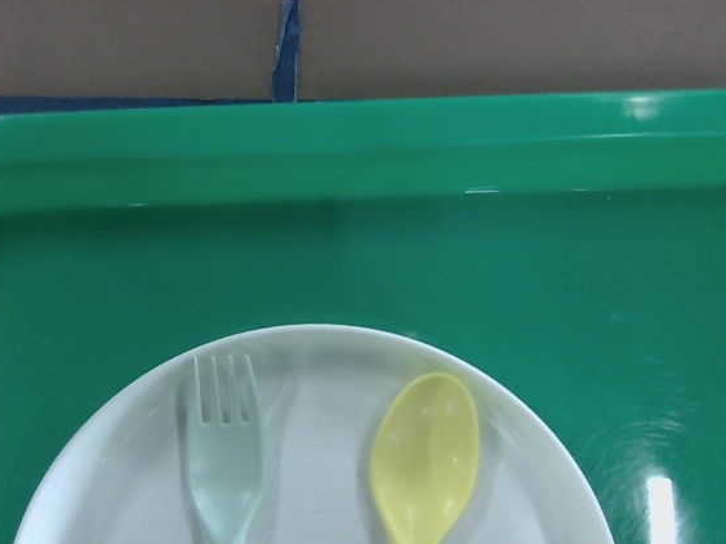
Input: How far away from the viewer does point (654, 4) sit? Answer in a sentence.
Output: Point (654, 4) has a depth from the camera of 206mm.
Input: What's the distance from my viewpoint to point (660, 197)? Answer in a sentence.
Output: From where the picture was taken, point (660, 197) is about 207mm away.
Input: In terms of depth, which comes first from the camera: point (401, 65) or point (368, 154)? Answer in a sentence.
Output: Between point (368, 154) and point (401, 65), the nearer to the camera turns out to be point (368, 154).
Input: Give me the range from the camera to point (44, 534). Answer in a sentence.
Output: In this image, the depth of point (44, 534) is roughly 184mm.
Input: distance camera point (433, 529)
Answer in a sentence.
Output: In camera coordinates, point (433, 529) has a depth of 195mm.
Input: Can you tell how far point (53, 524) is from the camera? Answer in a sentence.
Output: The distance from the camera to point (53, 524) is 184mm.
